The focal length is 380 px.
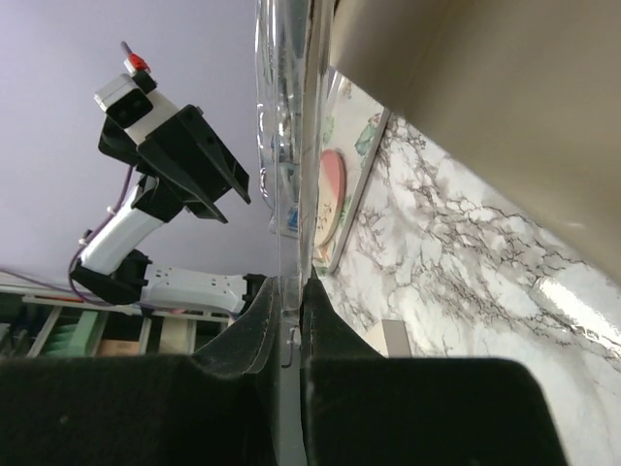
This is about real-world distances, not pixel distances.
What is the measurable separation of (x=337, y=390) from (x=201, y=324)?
3.220 metres

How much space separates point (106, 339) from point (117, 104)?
2.790 metres

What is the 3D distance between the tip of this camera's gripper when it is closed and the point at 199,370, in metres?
0.114

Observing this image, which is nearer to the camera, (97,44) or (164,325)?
(97,44)

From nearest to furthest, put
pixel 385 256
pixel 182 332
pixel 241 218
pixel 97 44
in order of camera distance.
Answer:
pixel 385 256 < pixel 97 44 < pixel 241 218 < pixel 182 332

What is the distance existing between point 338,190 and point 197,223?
46.3cm

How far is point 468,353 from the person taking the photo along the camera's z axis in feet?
1.245

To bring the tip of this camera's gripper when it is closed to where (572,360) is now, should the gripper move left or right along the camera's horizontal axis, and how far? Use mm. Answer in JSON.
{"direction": "right", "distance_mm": 199}

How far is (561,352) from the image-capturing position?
0.290 metres

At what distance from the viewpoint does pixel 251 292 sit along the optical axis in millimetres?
786

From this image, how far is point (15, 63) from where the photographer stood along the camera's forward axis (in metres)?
0.749

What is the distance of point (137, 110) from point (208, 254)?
0.712m

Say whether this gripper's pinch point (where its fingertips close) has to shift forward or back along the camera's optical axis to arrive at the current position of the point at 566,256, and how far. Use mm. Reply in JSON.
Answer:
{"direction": "forward", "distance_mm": 149}

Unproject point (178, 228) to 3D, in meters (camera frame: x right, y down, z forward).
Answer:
(-0.360, -0.017, 1.012)

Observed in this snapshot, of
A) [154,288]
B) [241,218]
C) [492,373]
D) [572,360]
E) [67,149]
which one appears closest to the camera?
[492,373]

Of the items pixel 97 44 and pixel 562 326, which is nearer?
pixel 562 326

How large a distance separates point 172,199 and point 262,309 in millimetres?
470

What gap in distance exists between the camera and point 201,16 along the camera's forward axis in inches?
30.51

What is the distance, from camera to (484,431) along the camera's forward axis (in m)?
0.030

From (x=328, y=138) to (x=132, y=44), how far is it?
1.475 ft

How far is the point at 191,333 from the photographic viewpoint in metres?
2.931

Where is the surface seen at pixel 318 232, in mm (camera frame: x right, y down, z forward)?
(12, -5, 811)

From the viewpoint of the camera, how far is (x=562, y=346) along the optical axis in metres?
0.290

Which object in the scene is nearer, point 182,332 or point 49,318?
point 49,318

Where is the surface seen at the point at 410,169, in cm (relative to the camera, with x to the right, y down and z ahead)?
(13.7, -9.2, 53.3)

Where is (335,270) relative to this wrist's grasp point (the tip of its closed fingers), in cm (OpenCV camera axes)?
(4.8, 4.8, 58.1)

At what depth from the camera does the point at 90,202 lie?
923 mm
